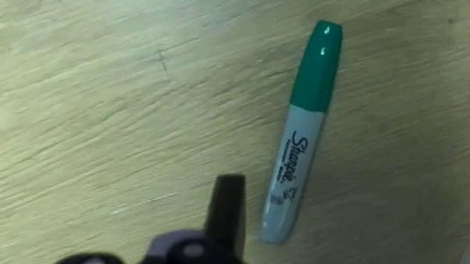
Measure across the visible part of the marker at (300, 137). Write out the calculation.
Real size: about 14.2 cm
Edges: (274, 243), (329, 23)
Apparent size = sqrt((329 - 274)^2 + (243 - 23)^2) = 227 px
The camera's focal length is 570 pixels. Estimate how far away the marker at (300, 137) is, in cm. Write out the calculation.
Depth = focal length * real size / apparent size = 570 * 14.2 / 227 = 35.7 cm
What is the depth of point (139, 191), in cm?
36.1
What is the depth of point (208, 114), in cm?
35.2
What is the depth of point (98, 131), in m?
0.349
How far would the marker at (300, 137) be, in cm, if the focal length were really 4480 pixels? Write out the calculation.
Depth = focal length * real size / apparent size = 4480 * 14.2 / 227 = 280.2 cm
